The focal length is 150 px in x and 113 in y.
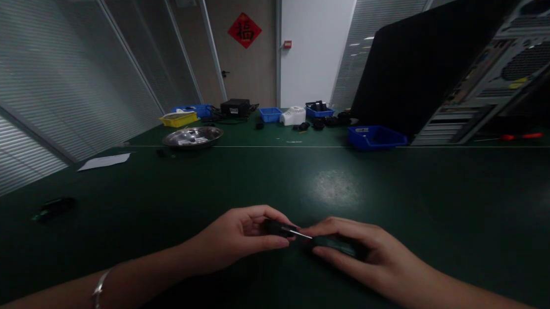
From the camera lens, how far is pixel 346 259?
0.17 metres

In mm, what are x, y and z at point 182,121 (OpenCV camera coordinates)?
(-458, -215, 727)

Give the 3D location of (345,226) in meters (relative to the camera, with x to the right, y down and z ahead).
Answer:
(0.079, 0.106, 0.179)

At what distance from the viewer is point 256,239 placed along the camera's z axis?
0.598ft

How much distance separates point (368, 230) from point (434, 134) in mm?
532

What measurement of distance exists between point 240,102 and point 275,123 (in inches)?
11.03

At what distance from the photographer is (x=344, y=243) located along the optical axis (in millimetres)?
191

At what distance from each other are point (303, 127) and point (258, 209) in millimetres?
519

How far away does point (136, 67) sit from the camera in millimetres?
1631

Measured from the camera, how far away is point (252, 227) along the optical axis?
224 millimetres

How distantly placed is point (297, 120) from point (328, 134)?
0.16m

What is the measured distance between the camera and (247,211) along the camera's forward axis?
0.21 meters

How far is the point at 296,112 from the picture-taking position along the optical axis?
0.69 metres

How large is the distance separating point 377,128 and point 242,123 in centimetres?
55.8

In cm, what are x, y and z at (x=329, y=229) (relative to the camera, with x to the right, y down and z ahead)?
(6.3, 11.5, 18.5)

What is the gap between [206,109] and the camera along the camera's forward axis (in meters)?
0.86

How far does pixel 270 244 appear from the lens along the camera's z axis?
7.17 inches
